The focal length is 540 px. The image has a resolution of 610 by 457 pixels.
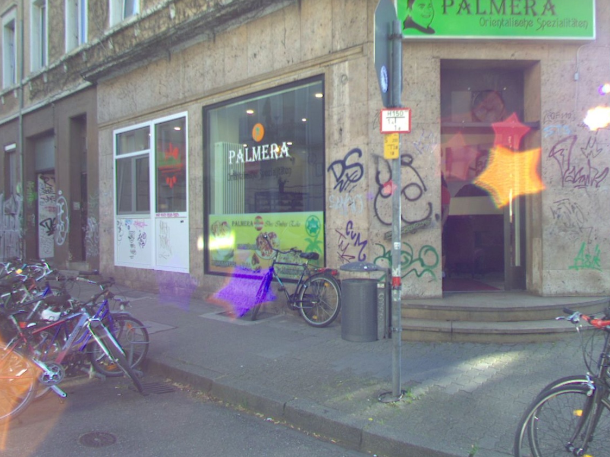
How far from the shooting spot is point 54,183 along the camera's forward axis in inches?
634

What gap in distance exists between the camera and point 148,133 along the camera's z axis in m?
10.9

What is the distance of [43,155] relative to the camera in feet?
50.1

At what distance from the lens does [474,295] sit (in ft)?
22.7

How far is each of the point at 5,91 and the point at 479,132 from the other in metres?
15.0

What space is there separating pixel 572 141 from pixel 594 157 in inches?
13.2

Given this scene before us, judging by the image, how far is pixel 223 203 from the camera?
9108 mm

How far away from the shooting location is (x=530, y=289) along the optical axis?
7079 mm

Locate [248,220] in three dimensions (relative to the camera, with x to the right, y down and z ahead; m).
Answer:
(-0.87, -0.13, 8.38)

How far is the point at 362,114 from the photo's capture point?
6.64m

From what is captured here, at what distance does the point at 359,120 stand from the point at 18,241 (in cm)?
1317

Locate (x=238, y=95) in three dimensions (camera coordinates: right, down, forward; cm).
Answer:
(-103, -201, 840)

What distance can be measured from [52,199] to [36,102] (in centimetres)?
281

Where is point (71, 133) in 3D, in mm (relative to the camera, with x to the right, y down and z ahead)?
(-5780, -2280, 13451)

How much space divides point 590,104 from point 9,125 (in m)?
16.0

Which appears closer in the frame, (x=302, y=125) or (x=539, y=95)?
(x=539, y=95)

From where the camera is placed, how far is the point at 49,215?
16.1 metres

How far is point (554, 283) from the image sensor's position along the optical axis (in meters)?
6.69

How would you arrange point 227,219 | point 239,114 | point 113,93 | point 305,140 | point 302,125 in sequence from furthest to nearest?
1. point 305,140
2. point 113,93
3. point 302,125
4. point 239,114
5. point 227,219

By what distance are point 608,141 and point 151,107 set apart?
7648mm

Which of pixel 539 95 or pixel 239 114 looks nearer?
pixel 539 95

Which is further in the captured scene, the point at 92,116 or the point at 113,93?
the point at 92,116

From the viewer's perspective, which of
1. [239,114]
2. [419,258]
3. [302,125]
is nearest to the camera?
[419,258]
